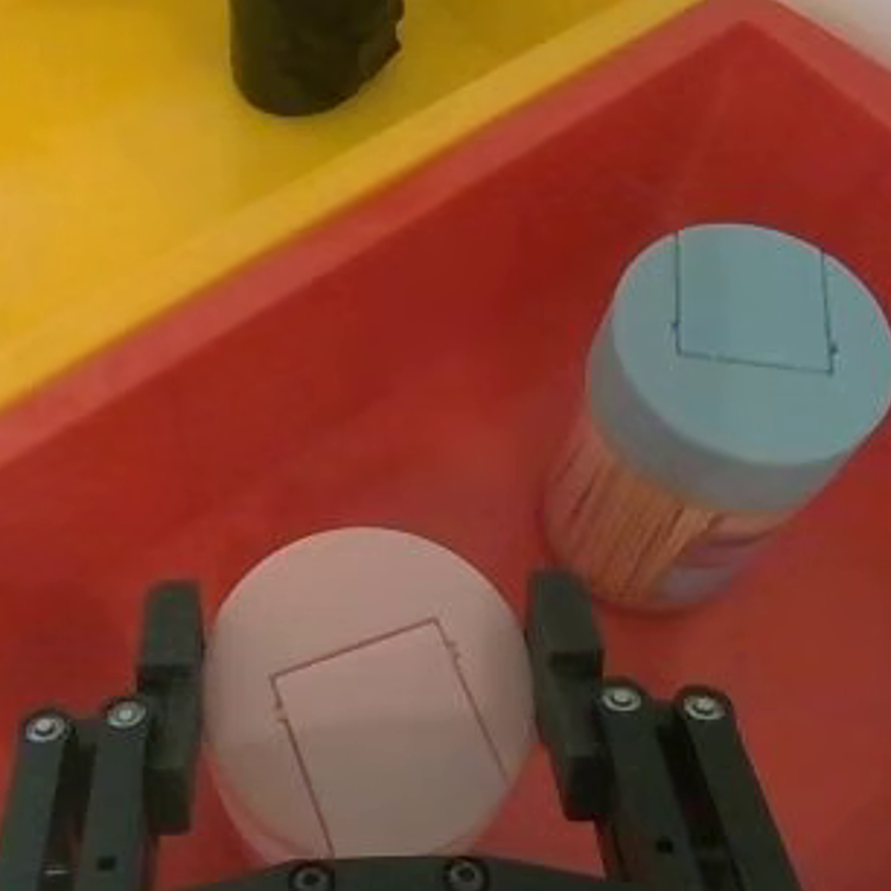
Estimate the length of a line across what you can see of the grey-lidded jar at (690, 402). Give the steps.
Physical size ≈ 4.8 cm
Endpoints: (606, 318), (796, 508)
Size in the image = √((796 - 606)² + (508 - 318)²) = 269 px
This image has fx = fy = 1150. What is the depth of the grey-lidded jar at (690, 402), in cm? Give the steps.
Depth = focal length · physical size / size in the image = 1150 · 4.8 / 269 = 20.5 cm
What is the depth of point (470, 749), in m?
0.158
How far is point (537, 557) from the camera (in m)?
0.266
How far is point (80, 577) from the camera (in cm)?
25.0
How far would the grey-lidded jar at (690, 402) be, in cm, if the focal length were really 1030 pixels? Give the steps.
Depth = focal length · physical size / size in the image = 1030 · 4.8 / 269 = 18.4 cm
